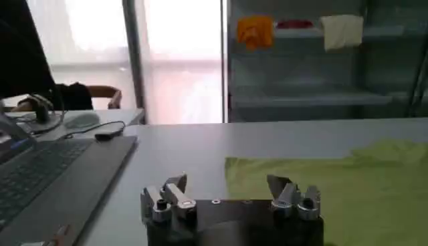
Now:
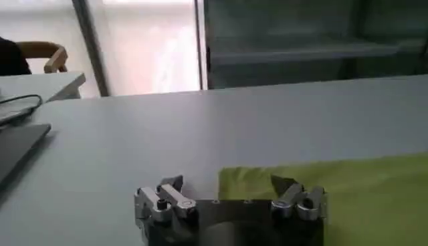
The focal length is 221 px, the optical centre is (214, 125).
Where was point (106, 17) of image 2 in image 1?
[153, 69]
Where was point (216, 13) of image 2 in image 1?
[238, 67]
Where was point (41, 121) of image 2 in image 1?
[128, 135]
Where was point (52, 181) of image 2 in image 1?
[145, 160]
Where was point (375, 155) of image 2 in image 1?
[317, 158]
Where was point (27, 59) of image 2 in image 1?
[91, 98]
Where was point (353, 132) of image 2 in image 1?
[310, 148]
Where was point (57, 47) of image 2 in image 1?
[116, 90]
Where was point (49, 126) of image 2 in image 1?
[136, 136]
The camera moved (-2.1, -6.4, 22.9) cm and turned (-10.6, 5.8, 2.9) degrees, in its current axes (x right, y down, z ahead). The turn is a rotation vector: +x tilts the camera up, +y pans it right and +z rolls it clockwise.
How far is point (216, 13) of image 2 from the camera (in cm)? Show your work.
Match in image 1: (238, 67)
Lens distortion: small
With the camera's turn undone = (238, 67) rotated by (10.6, -5.8, -2.9) degrees = (212, 20)
Shift in y = 20 - 13 = 7 px, too small to triangulate
Depth by eye ≈ 120.3 cm
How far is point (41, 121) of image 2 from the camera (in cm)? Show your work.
Match in image 1: (128, 135)
Lens distortion: small
With the camera's turn undone = (128, 135) rotated by (10.6, -5.8, -2.9) degrees = (100, 99)
Shift in x = 100 - 41 = 59 px
Pixels from centre = 100 - 214 = -114 px
Depth = (focal length * move right - pixels from centre * move ahead) / shift = (221 * (-2.1) - (-114) * 22.9) / 59 = (-464.1 - (-2610.6)) / 59 = 2146.5 / 59 = 36.4 cm
